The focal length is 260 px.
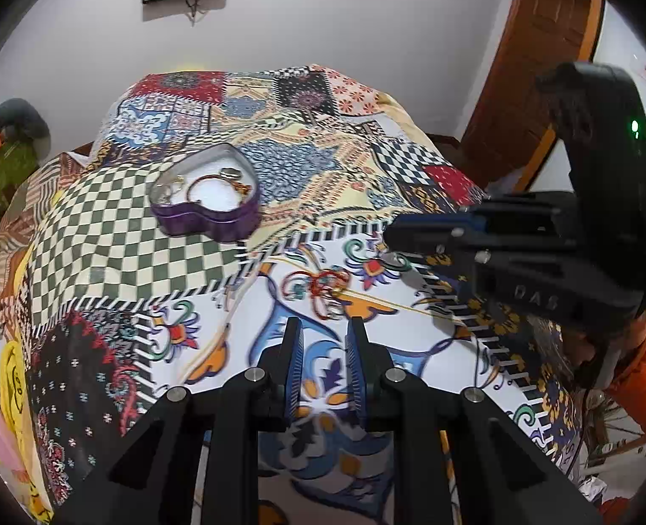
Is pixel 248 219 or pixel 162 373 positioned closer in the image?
pixel 162 373

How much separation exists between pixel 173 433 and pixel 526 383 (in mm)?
164

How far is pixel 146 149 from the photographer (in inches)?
11.63

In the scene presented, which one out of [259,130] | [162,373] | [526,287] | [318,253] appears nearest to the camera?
[526,287]

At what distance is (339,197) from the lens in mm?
209

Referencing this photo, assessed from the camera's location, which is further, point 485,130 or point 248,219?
point 485,130

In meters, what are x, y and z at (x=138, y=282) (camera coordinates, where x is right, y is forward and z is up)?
(-0.144, 0.166, -0.016)

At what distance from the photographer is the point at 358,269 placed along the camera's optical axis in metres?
0.170

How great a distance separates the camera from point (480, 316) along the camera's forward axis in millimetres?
141

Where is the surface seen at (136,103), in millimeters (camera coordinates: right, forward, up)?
(-384, 353, 325)

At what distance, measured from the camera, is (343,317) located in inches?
5.65

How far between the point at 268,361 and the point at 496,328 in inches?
5.26

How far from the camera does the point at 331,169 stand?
0.776 feet

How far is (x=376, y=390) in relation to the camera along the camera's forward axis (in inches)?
2.84

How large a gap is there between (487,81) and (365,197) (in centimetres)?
213.2

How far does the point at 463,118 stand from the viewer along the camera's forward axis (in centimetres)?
173.4

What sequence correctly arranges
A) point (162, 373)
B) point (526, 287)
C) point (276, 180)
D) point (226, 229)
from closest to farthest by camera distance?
point (526, 287) → point (162, 373) → point (226, 229) → point (276, 180)

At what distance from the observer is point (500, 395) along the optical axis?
10.1 cm

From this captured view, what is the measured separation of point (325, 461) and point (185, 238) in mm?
194

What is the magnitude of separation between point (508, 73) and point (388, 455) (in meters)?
2.231

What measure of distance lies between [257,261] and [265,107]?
53.4cm

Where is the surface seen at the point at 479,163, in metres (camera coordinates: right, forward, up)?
(1.219, 1.659, 0.774)

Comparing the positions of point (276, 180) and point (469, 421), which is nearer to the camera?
point (469, 421)
